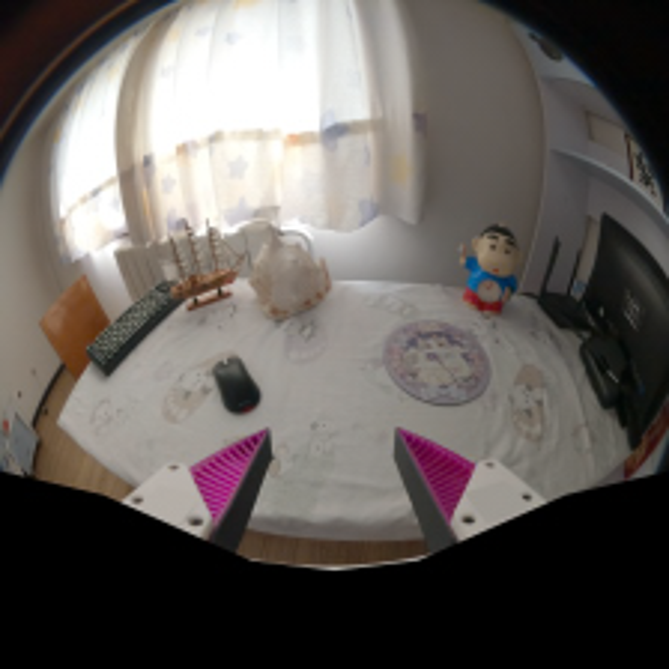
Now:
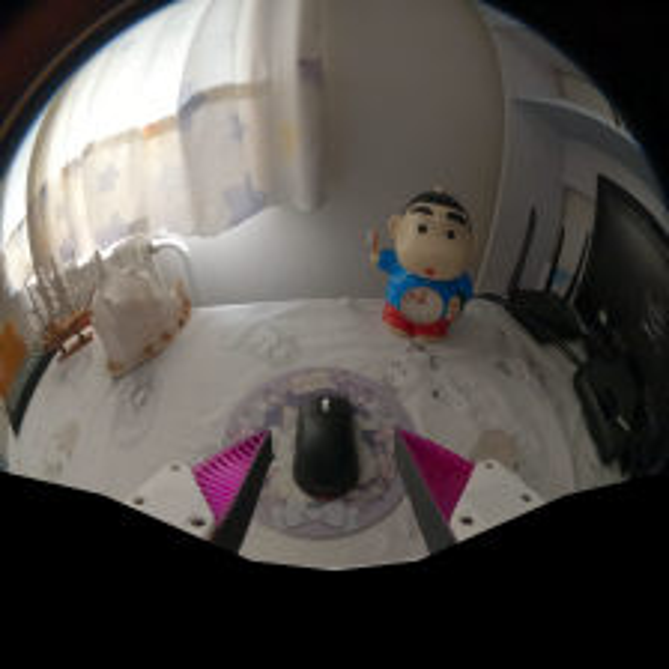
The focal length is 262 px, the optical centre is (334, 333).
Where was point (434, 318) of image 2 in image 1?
[495, 299]
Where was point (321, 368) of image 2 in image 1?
[433, 321]
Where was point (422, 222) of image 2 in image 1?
[493, 243]
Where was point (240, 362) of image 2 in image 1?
[382, 315]
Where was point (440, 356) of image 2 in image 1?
[498, 323]
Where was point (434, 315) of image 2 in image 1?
[495, 297]
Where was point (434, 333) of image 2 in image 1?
[494, 309]
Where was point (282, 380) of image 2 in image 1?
[412, 325]
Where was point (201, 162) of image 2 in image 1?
[345, 177]
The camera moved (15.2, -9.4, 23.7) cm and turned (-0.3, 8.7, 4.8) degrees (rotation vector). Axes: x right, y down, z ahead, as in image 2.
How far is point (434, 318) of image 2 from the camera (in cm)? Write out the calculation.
Same point in image 1: (495, 299)
Lens distortion: too large to triangulate
Depth by eye ≈ 37.2 cm
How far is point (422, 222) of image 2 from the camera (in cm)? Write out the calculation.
Same point in image 1: (493, 243)
Lens distortion: too large to triangulate
Depth by eye ≈ 29.0 cm
